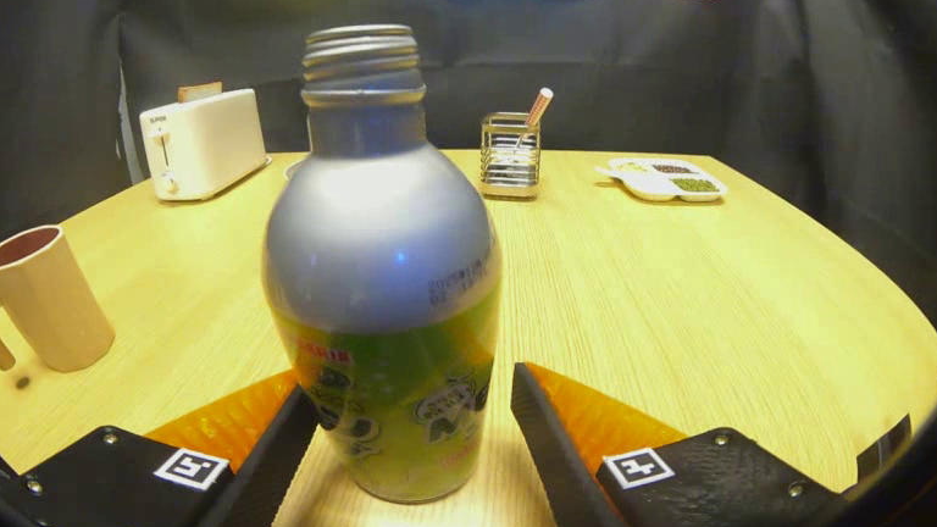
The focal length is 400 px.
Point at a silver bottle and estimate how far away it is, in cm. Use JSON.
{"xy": [384, 249], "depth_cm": 8.0}
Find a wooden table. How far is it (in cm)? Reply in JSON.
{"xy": [703, 309], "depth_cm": 22.9}
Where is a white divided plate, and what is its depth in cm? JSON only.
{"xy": [666, 178], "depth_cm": 46.2}
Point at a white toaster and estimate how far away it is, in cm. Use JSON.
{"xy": [203, 142], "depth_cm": 52.5}
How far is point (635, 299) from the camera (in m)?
0.26
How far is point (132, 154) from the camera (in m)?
0.99
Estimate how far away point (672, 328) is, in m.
0.22
